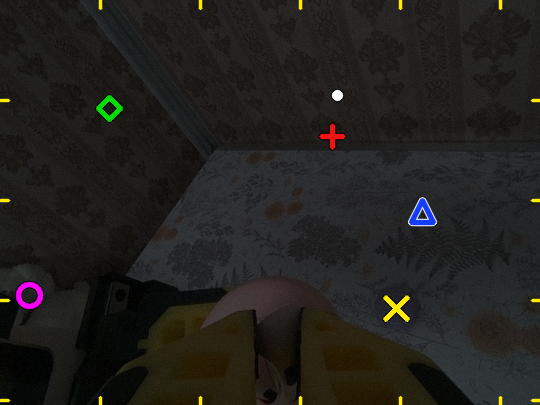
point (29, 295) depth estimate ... 21.0 in.
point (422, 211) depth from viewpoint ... 18.6 in.
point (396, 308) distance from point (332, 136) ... 15.5 in.
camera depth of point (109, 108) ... 27.1 in.
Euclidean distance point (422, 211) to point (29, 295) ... 24.9 in.
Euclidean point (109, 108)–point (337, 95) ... 18.5 in.
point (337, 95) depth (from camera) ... 23.0 in.
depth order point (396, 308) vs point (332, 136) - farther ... Point (332, 136).
